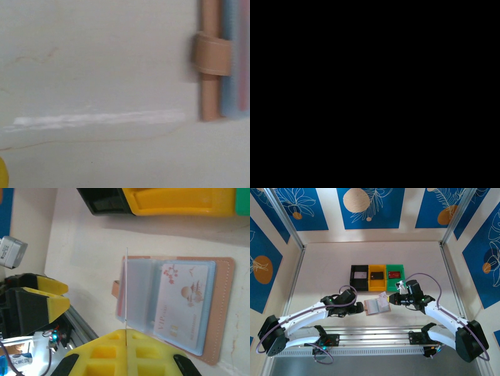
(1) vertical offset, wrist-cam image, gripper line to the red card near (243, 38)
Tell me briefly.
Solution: The red card near (243, 38) is 2.7 centimetres up.
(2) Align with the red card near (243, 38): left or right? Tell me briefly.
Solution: Pretty sure it's right.
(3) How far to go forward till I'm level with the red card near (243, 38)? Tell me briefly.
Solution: Roughly 7.8 centimetres.
